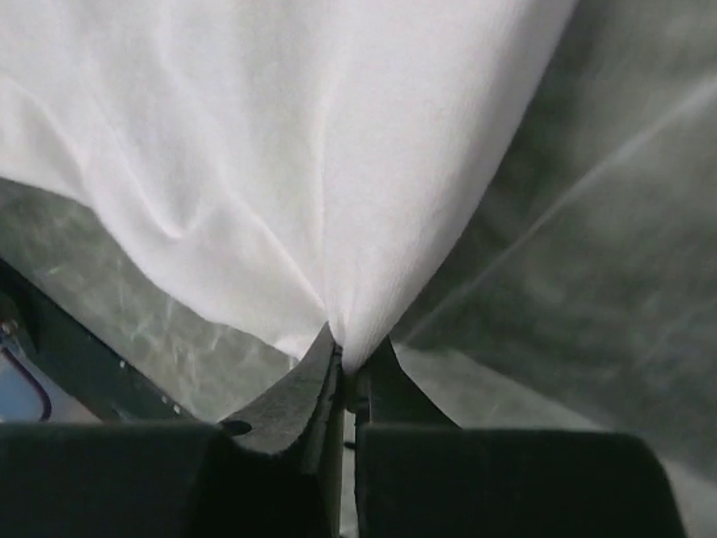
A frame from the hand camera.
Question: I'd like to know the distance between the surface at <633, 213> and the surface at <204, 76>.
Answer: approx. 116 mm

Question: Can you see whether the surface at <633, 213> or the surface at <279, 88> is farther from the camera?
Answer: the surface at <279, 88>

Question: Depth estimate for the surface at <313, 321>, please.
Answer: approx. 159 mm

Question: am i right that the surface at <283, 361> is further from camera than the surface at <204, 76>
Answer: yes

